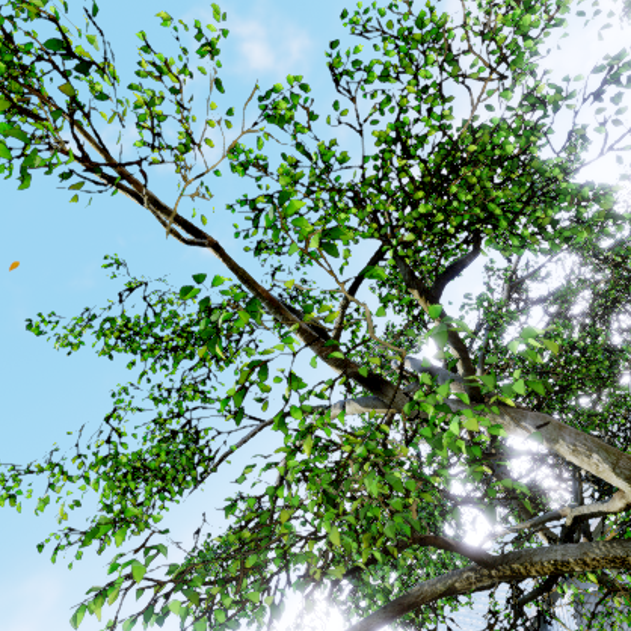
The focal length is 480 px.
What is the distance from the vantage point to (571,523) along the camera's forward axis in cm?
679

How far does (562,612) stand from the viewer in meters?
24.0

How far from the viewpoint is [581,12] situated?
5.54m

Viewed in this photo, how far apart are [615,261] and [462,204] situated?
6.03 meters

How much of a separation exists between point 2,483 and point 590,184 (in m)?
8.89

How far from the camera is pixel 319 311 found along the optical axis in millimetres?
3108

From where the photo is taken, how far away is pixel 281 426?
353cm

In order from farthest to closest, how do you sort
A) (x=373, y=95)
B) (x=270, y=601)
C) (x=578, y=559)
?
(x=373, y=95) → (x=578, y=559) → (x=270, y=601)

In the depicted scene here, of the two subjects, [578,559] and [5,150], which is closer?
[5,150]

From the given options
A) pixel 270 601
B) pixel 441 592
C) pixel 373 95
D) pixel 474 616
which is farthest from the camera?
pixel 474 616

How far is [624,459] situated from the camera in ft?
19.1

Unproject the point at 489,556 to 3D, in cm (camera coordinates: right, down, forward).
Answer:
(196, 276, 619)

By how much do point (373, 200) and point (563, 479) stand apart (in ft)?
53.8

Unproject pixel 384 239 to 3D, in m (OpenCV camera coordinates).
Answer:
(0.97, -1.16, 7.30)

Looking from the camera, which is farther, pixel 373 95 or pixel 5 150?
pixel 373 95

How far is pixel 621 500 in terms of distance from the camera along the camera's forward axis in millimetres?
6091

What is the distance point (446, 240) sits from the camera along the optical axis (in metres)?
6.88

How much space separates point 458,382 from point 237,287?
394cm

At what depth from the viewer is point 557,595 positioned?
26.8m

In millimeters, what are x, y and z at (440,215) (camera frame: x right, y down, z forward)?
(1647, -1402, 6784)

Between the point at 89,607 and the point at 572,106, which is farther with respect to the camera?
the point at 572,106

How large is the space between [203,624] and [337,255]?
278cm

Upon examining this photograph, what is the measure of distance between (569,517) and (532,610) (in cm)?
2304
